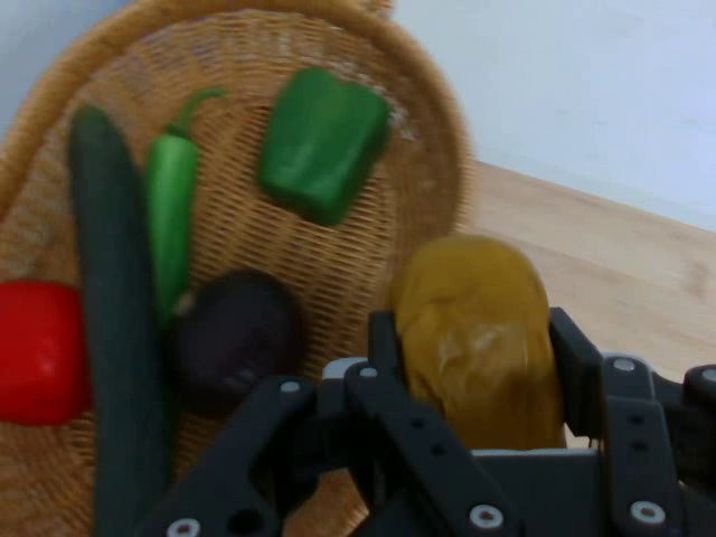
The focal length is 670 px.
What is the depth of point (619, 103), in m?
0.456
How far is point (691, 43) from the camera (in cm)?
47.0
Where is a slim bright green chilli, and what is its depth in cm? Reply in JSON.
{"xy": [170, 219], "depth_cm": 41.1}
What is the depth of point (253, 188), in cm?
43.9
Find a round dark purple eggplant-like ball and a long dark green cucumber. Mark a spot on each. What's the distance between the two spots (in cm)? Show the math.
Round dark purple eggplant-like ball: pixel (229, 340), depth ≈ 33.6 cm
Long dark green cucumber: pixel (118, 369), depth ≈ 33.4 cm
Gap in the image plane ≈ 5.6 cm
Depth gap = 33.6 − 33.4 = 0.2 cm
Straight-line distance = √(gap in the image plane² + depth gap²) = √(5.6² + 0.2²) = 5.6 cm
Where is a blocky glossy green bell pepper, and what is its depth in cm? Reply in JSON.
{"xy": [322, 141], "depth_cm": 38.9}
